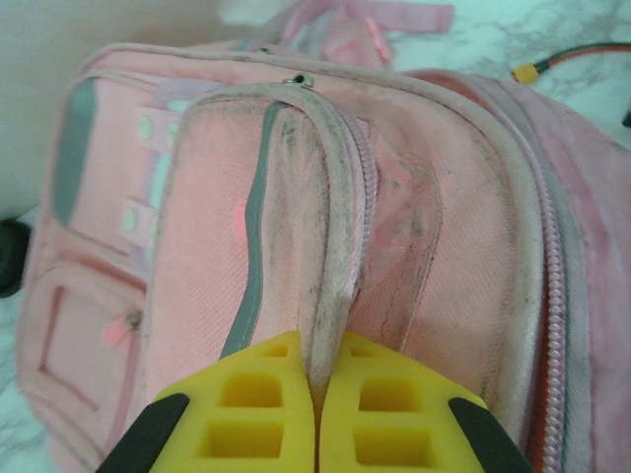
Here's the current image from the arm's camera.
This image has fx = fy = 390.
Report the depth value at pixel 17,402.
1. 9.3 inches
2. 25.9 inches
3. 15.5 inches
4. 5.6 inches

3. 15.5 inches

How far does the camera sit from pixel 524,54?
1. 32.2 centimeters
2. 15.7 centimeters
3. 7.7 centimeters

1. 32.2 centimeters

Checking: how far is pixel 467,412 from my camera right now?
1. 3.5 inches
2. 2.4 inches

2. 2.4 inches

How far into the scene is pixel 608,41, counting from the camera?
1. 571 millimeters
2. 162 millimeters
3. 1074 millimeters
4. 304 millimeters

4. 304 millimeters

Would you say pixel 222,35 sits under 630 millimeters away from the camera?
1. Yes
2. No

1. Yes

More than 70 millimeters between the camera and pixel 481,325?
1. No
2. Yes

2. Yes

